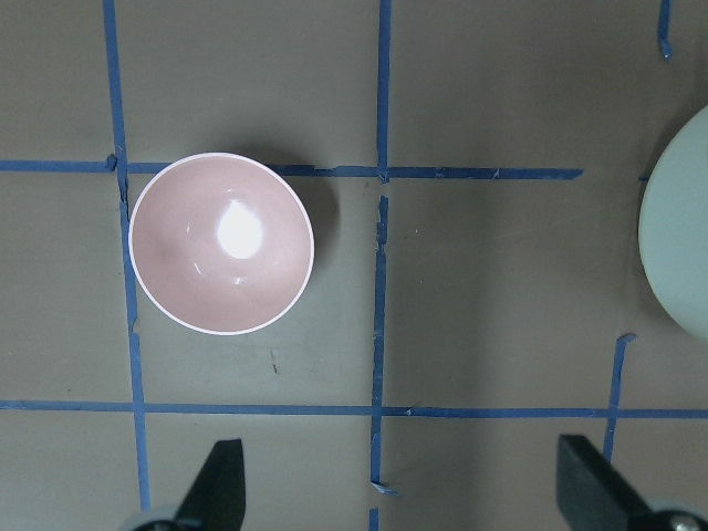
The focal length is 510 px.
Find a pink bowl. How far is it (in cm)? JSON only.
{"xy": [222, 242], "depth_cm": 47.9}
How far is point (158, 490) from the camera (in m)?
0.536
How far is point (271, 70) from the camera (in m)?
0.454
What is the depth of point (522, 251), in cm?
48.6
